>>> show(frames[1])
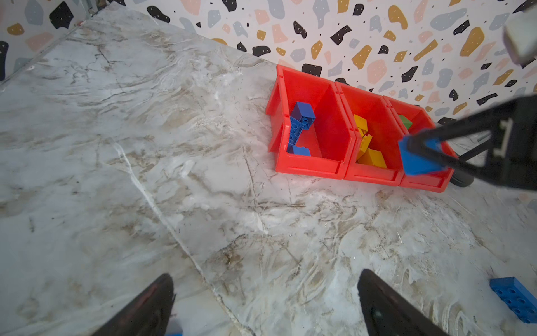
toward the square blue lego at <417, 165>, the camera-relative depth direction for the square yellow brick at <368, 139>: closer
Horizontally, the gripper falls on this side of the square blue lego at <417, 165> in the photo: left
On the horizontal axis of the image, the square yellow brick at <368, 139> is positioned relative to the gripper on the right.
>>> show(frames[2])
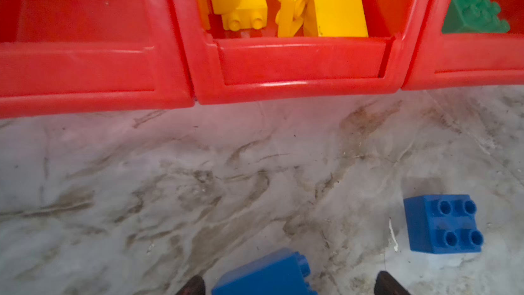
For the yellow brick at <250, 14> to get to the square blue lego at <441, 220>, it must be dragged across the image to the right.
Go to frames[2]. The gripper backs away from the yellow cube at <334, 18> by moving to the left.
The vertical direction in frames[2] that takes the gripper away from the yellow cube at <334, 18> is down.
